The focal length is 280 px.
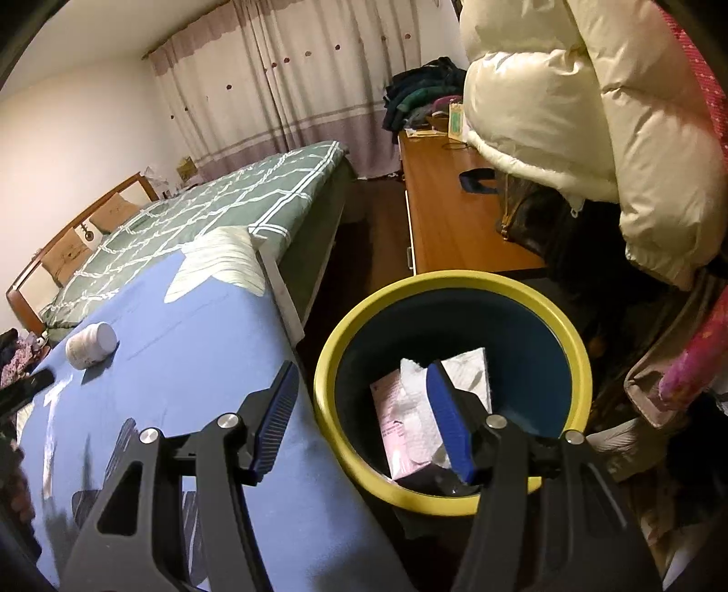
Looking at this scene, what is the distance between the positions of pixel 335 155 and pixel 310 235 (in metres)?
0.805

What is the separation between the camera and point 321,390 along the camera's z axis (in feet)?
0.691

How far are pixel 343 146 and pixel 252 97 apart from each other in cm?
140.5

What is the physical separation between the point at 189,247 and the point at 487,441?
0.403m

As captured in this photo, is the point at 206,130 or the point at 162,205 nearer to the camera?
the point at 162,205

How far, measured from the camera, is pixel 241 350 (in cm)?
19.9

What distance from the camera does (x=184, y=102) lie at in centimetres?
209.9

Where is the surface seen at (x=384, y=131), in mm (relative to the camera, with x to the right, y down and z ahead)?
(222, -1582, 2310)

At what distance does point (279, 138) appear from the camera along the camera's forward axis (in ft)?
8.011

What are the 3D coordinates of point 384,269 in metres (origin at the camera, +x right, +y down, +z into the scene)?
(0.135, -0.171, 1.643)

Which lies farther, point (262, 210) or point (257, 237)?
point (262, 210)

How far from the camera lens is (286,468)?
12.7cm

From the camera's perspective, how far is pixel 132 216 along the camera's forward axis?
1.788 meters

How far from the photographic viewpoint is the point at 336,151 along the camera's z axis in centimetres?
162.5

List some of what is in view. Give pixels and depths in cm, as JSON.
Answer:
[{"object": "yellow-rimmed bin", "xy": [455, 278], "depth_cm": 27.9}]

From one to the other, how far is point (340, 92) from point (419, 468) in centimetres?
284.1

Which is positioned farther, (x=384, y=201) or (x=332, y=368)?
(x=384, y=201)

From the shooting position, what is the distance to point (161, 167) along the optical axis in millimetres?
2362
